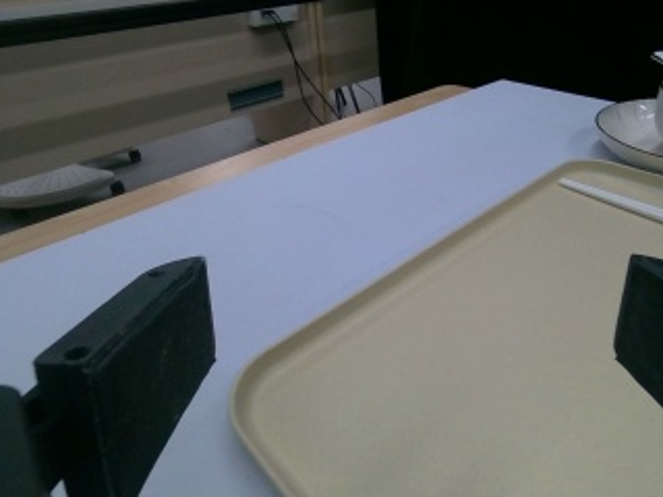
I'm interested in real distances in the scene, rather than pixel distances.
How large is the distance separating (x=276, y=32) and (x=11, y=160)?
32.95 inches

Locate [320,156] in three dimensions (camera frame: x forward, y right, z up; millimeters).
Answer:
(476, -11, 97)

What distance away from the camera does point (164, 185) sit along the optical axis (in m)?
0.487

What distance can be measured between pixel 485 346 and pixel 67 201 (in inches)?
70.94

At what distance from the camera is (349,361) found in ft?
0.794

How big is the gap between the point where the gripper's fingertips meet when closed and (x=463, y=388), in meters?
0.133

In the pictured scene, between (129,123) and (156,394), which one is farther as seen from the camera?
(129,123)

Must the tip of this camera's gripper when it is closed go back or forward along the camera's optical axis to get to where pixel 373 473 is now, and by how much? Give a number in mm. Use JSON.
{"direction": "forward", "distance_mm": 78}

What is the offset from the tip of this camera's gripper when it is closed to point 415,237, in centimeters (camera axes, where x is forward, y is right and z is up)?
(22.5, 4.6, 1.6)

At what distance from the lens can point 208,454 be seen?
208mm

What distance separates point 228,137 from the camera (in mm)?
2166

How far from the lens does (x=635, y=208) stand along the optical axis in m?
0.332

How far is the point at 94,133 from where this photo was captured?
4.234 ft

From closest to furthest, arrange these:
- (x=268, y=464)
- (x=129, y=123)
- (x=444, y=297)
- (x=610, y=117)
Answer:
(x=268, y=464), (x=444, y=297), (x=610, y=117), (x=129, y=123)

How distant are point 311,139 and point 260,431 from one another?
1.372 ft

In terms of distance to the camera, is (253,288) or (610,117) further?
(610,117)

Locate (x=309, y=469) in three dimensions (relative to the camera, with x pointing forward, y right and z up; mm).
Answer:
(195, -9, -96)

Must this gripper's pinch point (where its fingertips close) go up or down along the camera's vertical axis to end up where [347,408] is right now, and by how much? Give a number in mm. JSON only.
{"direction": "down", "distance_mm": 70}

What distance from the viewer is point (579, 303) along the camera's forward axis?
26.0 centimetres

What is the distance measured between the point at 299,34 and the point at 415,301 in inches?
57.23

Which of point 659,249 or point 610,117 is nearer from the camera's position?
point 659,249

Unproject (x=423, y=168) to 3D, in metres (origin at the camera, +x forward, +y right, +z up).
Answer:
(0.432, 0.090, 0.078)

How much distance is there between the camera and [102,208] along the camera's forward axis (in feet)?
1.515

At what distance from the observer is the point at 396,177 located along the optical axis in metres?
0.423

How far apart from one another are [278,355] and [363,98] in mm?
1705

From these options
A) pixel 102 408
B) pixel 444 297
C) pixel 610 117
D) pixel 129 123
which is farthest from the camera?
pixel 129 123

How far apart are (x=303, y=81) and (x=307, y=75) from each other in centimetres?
2.6
